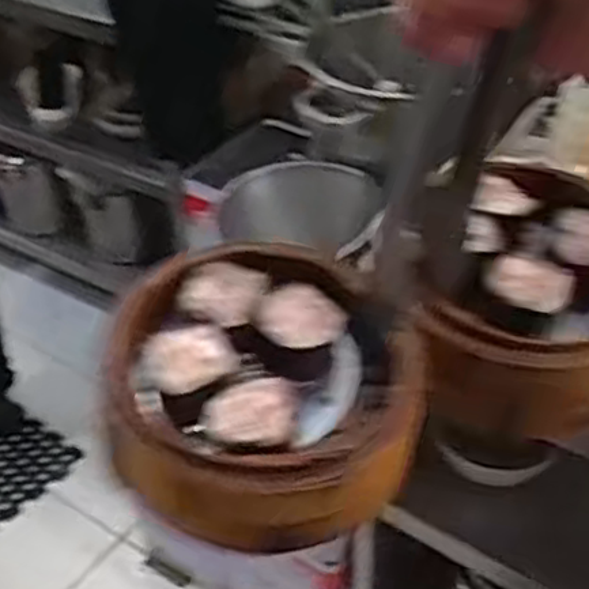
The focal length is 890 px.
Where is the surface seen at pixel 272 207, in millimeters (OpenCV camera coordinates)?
(-30, -112, 1204)

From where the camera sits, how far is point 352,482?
1.190 feet

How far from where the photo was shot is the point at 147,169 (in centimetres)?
196.6

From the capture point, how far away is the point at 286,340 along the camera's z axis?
39.9cm

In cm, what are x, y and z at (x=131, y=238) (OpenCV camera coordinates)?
(-41.2, -13.5, 225.0)

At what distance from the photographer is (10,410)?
6.717 ft

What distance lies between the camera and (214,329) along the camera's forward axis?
402 millimetres

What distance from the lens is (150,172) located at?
1958 millimetres

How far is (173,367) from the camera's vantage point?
0.385 metres

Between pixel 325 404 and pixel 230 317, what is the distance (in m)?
0.059

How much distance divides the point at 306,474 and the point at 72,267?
85.82 inches

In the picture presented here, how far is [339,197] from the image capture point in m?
1.201

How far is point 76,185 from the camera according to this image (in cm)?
221.1

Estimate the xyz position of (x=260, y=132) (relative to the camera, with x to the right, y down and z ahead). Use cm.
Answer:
(-6.2, -27.9, 160.6)

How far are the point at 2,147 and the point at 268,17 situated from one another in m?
0.948
